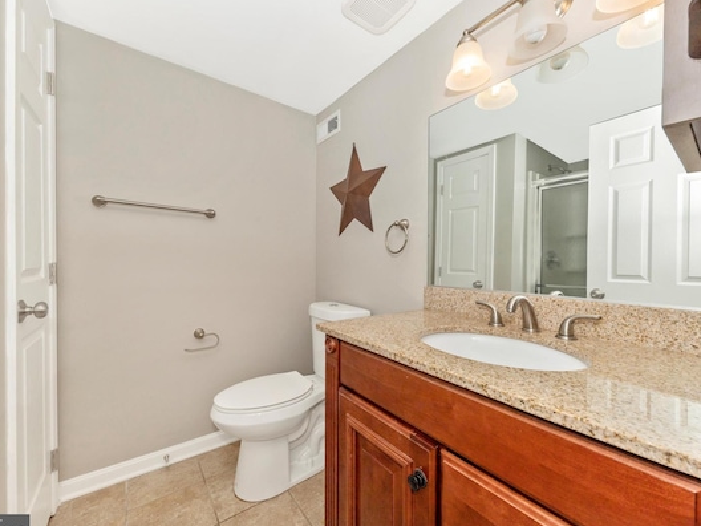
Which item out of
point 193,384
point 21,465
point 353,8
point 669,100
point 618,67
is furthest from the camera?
point 193,384

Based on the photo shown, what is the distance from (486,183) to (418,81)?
0.62m

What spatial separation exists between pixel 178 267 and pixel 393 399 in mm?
1448

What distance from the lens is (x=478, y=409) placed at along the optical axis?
22.0 inches

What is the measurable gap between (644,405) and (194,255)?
6.14ft

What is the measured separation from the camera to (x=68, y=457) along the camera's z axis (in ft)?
4.77

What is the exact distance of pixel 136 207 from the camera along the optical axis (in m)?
1.60

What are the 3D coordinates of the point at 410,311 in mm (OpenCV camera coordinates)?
(271, 212, 1339)

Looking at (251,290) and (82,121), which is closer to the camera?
(82,121)

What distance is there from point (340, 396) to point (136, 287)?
1.27 metres

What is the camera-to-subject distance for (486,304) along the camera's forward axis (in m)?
1.05

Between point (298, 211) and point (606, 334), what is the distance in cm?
177

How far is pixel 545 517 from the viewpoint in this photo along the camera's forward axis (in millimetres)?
461

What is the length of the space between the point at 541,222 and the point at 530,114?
38 centimetres

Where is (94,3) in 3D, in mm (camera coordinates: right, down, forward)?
(-1063, -1087, 1325)

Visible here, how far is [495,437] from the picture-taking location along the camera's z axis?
531 millimetres

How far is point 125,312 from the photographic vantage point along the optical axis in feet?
5.18

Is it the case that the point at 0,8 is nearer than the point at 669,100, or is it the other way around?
the point at 669,100

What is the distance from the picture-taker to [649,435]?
369 millimetres

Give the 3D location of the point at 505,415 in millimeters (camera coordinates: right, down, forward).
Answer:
(267, 260, 517)

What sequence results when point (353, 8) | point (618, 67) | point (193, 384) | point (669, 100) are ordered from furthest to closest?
1. point (193, 384)
2. point (353, 8)
3. point (618, 67)
4. point (669, 100)

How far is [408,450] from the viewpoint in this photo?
2.29 feet
